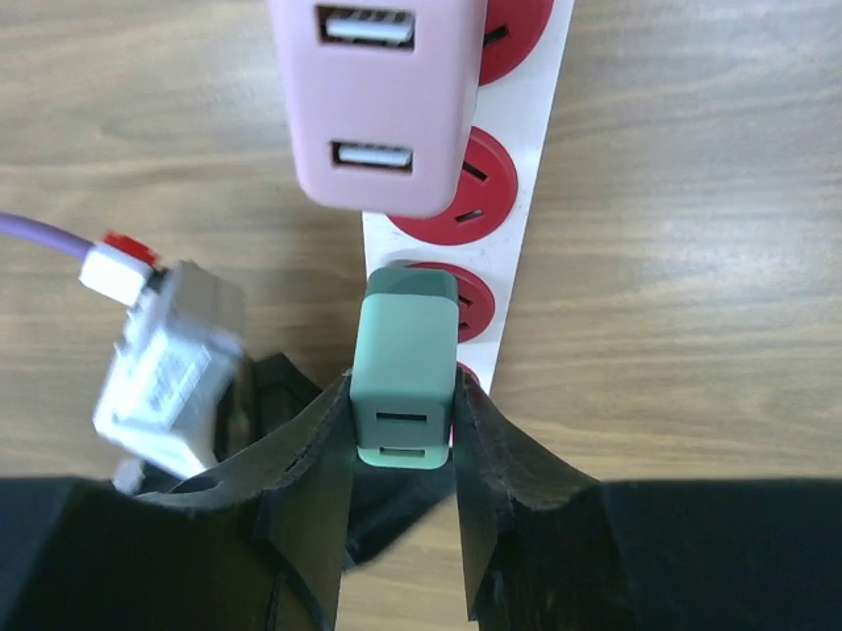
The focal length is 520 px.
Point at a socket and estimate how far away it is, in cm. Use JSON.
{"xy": [487, 193], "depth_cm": 13.9}
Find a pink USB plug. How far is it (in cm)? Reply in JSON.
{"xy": [382, 72], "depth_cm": 8.0}
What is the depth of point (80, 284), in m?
0.282
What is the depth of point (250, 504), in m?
0.063
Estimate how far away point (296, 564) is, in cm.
7.7
